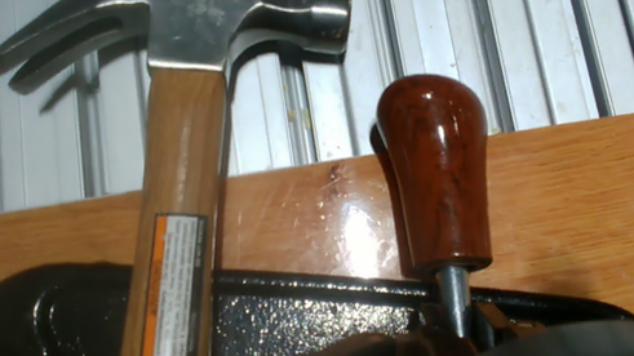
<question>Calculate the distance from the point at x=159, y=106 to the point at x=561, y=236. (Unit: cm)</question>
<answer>17.4 centimetres</answer>
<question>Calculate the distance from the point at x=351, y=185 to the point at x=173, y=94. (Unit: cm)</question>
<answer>8.2 centimetres</answer>
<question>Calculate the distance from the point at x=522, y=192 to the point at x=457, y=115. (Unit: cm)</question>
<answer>7.8 centimetres</answer>
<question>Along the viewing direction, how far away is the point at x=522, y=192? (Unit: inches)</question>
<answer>9.9 inches</answer>
